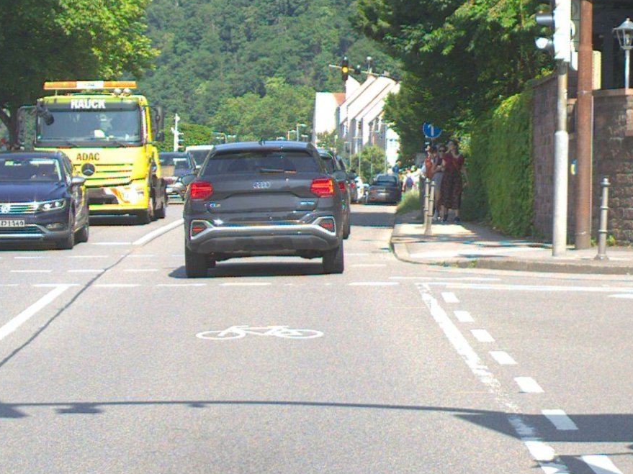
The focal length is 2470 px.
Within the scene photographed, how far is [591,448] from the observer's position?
12.1m

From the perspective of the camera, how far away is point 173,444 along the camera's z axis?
1218cm

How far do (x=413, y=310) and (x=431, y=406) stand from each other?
695 cm

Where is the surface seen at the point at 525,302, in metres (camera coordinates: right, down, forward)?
(1.83, 0.57, 21.60)

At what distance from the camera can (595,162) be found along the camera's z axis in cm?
3112

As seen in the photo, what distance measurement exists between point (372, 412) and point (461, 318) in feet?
20.6

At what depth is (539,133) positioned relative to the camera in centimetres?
4117

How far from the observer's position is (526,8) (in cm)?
4490

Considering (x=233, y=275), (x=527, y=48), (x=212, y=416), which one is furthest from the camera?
(x=527, y=48)

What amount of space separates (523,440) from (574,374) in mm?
3421

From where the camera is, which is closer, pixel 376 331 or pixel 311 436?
pixel 311 436

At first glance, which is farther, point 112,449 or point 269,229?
point 269,229

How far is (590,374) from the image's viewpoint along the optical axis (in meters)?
15.7

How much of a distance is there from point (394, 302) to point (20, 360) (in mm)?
5695

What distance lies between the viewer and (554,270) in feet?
84.9

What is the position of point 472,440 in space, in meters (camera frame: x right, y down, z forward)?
(0.78, 1.01, 12.37)

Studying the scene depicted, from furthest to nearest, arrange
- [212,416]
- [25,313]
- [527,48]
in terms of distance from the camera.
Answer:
[527,48]
[25,313]
[212,416]

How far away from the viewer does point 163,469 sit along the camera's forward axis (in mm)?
11289

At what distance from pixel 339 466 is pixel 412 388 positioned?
3.36 metres

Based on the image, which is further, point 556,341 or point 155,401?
point 556,341

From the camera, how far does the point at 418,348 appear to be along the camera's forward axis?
56.7ft

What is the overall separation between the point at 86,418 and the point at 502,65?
120 feet

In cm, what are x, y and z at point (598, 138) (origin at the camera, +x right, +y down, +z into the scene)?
(381, -132, 3325)
